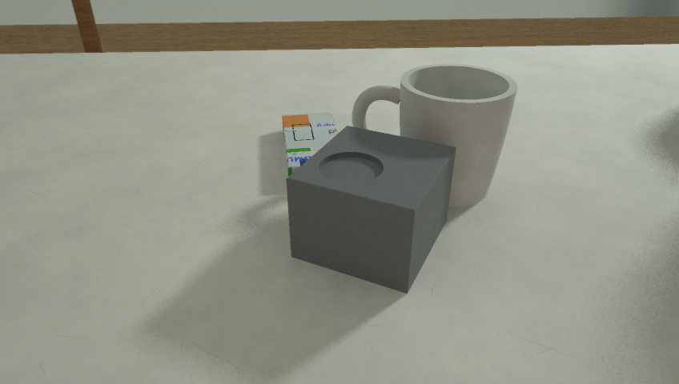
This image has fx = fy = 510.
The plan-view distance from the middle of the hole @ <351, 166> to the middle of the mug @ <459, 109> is 98 millimetres.
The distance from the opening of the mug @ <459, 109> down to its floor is 71 millimetres.
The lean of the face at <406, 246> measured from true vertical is 0 degrees.
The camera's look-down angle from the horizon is 32 degrees.
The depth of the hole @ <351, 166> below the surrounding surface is 4 millimetres.
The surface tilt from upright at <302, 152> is 90 degrees.
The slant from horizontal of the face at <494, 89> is 88 degrees.
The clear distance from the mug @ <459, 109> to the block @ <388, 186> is 9 millimetres.
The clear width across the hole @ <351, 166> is 36 millimetres.
